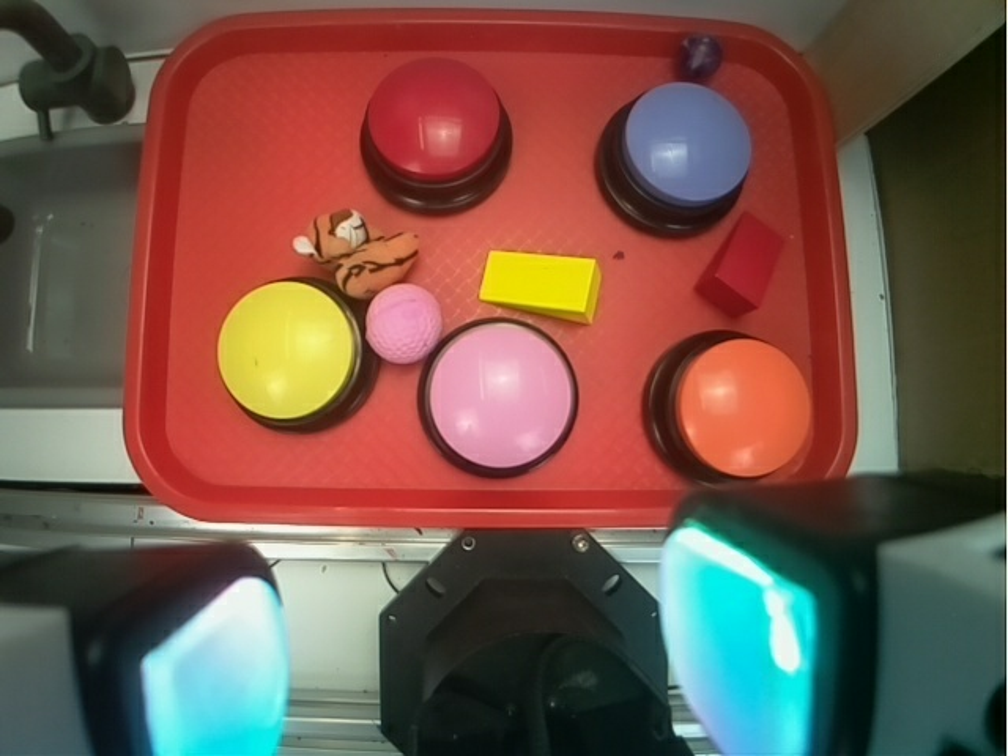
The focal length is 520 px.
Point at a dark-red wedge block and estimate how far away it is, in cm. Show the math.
Position in the image: (741, 262)
Endpoints: (718, 251), (767, 283)
Size in pixels = sqrt((767 - 718)^2 + (283 - 251)^2) = 59 px
Physical size: about 3.3 cm
Distance from the camera = focal length * physical size / size in pixels = 520 * 3.3 / 59 = 29.1 cm
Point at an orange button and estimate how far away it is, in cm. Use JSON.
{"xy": [741, 407], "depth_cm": 26.1}
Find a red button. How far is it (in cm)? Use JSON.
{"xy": [437, 128], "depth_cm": 27.5}
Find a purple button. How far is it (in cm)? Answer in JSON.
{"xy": [681, 150], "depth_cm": 27.1}
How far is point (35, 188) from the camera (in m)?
0.317
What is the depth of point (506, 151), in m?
0.297
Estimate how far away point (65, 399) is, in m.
0.306
